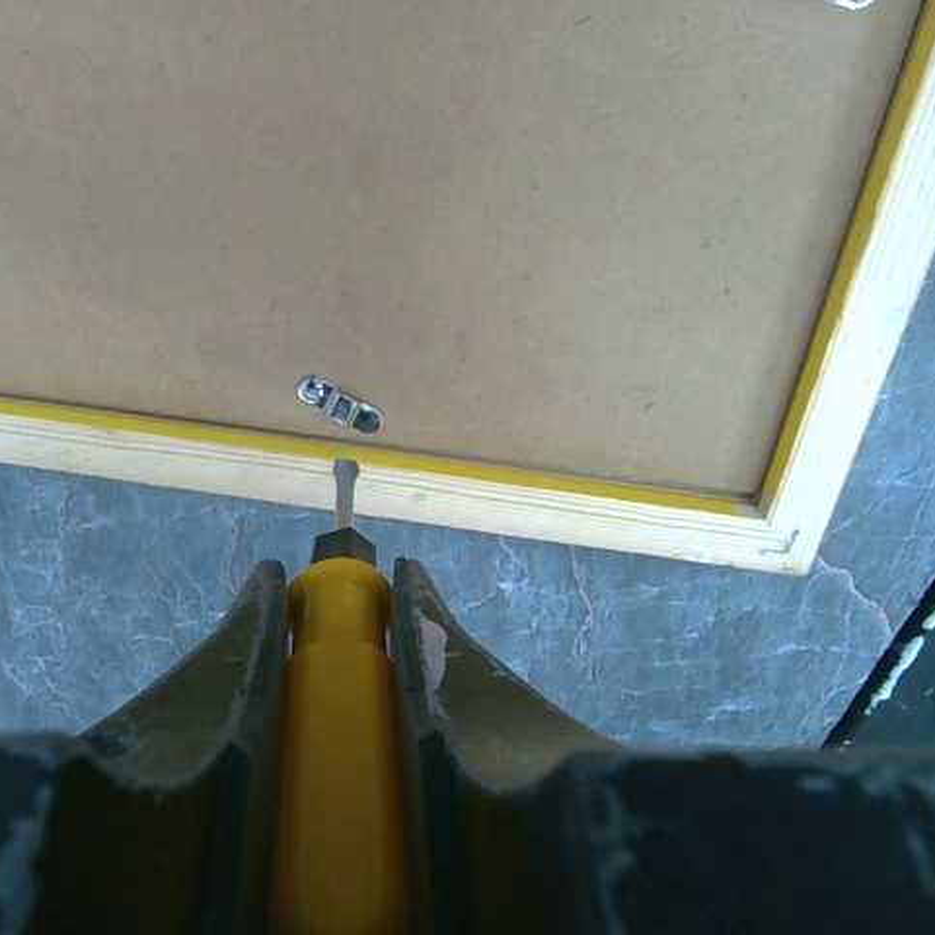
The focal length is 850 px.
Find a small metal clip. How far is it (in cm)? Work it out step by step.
Pixel: (320, 394)
Opposite edges: (298, 382), (377, 427)
Apparent size = √((377 - 298)² + (427 - 382)²) = 91 px
Real size ≈ 2.4 cm
Distance from the camera = focal length × real size / apparent size = 850 × 2.4 / 91 = 22.4 cm
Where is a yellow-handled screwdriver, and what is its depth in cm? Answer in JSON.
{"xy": [337, 861], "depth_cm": 7.4}
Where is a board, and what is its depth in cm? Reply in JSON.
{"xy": [16, 224], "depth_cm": 21.3}
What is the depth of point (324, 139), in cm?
19.3
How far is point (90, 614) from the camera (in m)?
0.278
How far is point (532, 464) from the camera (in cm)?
22.4
